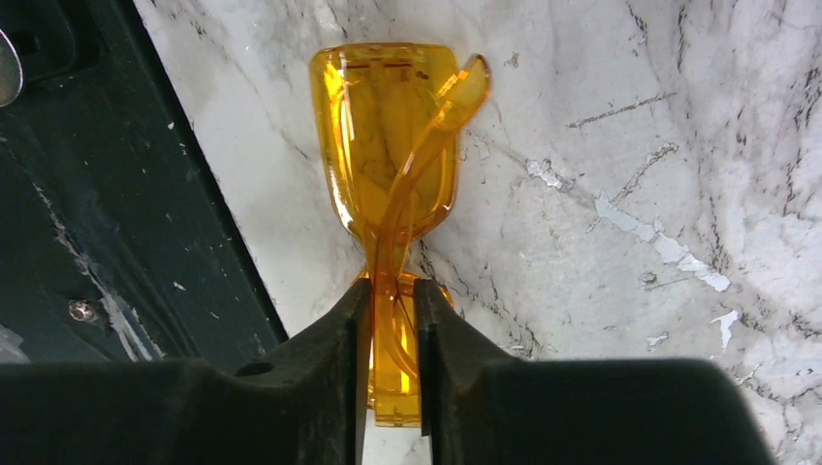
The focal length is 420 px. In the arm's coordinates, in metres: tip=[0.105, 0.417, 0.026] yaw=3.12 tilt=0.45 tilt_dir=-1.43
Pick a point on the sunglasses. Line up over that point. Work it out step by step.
Sunglasses: pixel (393, 145)
Spot straight below the gripper: (395, 282)
Error right in the image ~ 0.000 m
Error up in the image ~ 0.048 m
Image right, in the arm's axes = (cos(yaw), sin(yaw)) = (cos(3.12), sin(3.12)) = (-1.000, 0.022)
Image up, in the arm's axes = (-sin(yaw), cos(yaw)) = (-0.022, -1.000)
Move = error right * image right + error up * image up = 0.000 * (-1.000, 0.022) + 0.048 * (-0.022, -1.000) = (-0.001, -0.048) m
Target = tip + move = (0.105, 0.417) + (-0.001, -0.048) = (0.104, 0.369) m
Length of the move = sqrt((-0.001)**2 + (-0.048)**2) = 0.048 m
Lined up to begin with (within 0.02 m)? 0.048 >= 0.02, so no
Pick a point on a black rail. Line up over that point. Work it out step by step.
Black rail: pixel (97, 194)
Spot straight below the gripper: (395, 282)
Error right in the image ~ -0.114 m
Error up in the image ~ 0.028 m
Image right, in the arm's axes = (cos(yaw), sin(yaw)) = (cos(3.12), sin(3.12)) = (-1.000, 0.022)
Image up, in the arm's axes = (-sin(yaw), cos(yaw)) = (-0.022, -1.000)
Move = error right * image right + error up * image up = -0.114 * (-1.000, 0.022) + 0.028 * (-0.022, -1.000) = (0.113, -0.031) m
Target = tip + move = (0.105, 0.417) + (0.113, -0.031) = (0.218, 0.386) m
Length of the move = sqrt(0.113**2 + (-0.031)**2) = 0.117 m
Lined up to begin with (within 0.02 m)? 0.117 >= 0.02, so no
